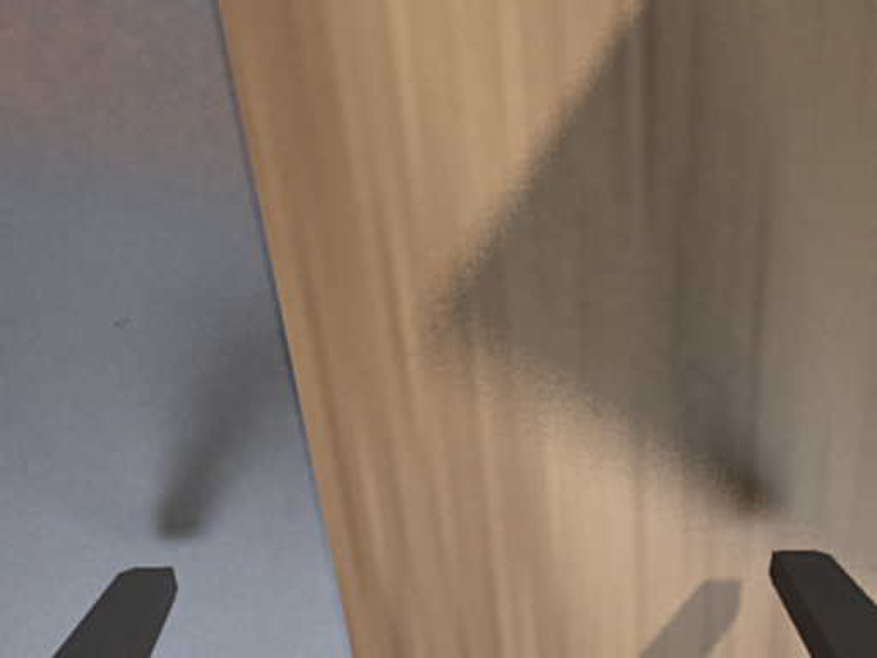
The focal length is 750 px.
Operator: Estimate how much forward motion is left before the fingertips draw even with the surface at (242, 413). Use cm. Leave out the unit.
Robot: 0.6
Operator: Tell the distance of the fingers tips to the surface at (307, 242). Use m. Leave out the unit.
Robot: 0.045
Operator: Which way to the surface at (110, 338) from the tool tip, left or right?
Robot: left
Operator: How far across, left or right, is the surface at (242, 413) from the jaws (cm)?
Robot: 2.8 left
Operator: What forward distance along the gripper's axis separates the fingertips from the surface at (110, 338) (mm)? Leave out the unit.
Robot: 6
